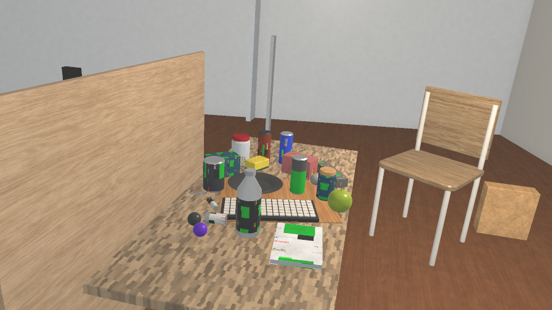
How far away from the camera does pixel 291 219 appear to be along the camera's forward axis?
50.12 inches

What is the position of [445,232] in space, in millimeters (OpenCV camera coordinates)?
(1030, 475, 2549)

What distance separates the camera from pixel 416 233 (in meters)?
2.518

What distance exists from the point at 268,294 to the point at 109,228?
28.28 inches

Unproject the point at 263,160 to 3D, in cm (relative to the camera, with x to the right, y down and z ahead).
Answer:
(-5.0, 2.1, 166.6)

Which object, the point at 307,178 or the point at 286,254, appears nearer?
the point at 286,254

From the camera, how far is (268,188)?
4.884 ft

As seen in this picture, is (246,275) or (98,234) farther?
(98,234)

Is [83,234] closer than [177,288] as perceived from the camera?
No

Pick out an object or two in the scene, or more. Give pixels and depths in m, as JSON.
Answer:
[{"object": "jar", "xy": [325, 182], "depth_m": 1.403}, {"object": "book", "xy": [297, 246], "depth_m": 1.125}, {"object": "can", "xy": [298, 174], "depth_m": 1.435}]

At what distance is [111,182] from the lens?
138.8 cm

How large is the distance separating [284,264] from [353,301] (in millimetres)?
967

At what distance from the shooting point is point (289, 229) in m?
1.209

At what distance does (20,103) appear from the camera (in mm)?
977

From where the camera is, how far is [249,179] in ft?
3.730

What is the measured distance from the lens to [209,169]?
1.405 m

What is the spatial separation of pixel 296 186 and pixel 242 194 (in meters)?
0.356

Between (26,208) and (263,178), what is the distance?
777 mm
